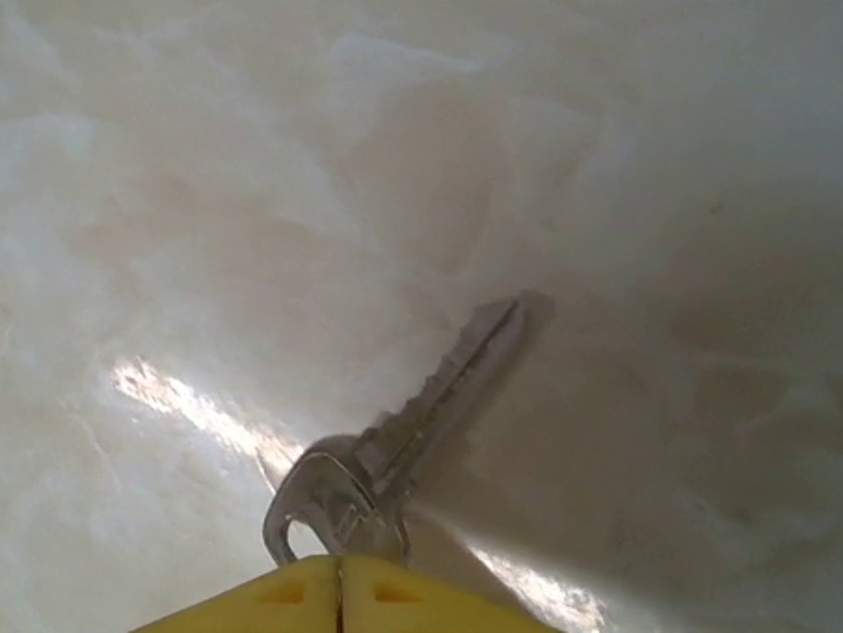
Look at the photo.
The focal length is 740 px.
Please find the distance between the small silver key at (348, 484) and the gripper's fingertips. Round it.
about 2 cm
